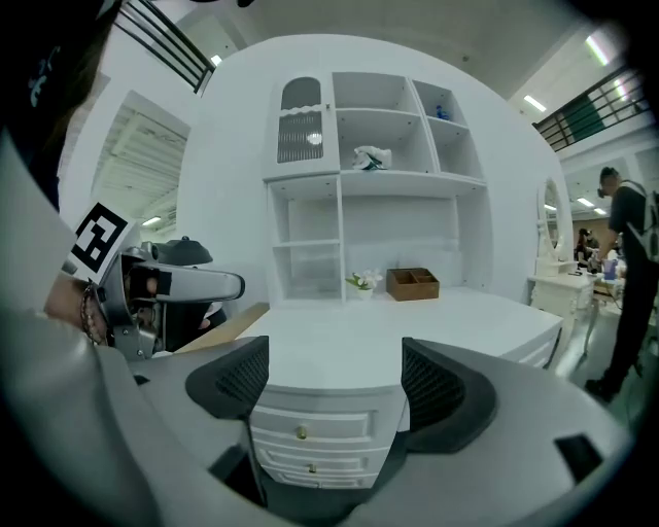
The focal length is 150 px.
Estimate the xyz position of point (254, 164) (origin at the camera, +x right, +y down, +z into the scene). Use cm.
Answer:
(-51.3, -66.1, 87.5)

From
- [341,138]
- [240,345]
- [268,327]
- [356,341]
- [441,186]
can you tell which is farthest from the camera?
[341,138]

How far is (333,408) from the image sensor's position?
0.692 feet

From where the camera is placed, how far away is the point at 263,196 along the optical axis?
21.28 inches

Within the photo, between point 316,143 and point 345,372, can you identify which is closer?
point 345,372

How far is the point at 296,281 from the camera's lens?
0.806m

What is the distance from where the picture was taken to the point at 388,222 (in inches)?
31.02

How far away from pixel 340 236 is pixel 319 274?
375 millimetres

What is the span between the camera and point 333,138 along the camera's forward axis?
0.501 meters

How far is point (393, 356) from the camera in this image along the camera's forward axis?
10.64 inches

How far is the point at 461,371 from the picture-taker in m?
0.039

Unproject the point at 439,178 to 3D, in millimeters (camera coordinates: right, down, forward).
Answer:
(439, -346, 516)

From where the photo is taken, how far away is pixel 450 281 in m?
0.734

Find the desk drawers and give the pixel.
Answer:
(302, 433)

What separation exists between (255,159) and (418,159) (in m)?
0.982

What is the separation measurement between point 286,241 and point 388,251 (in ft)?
1.726

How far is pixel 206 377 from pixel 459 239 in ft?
3.489
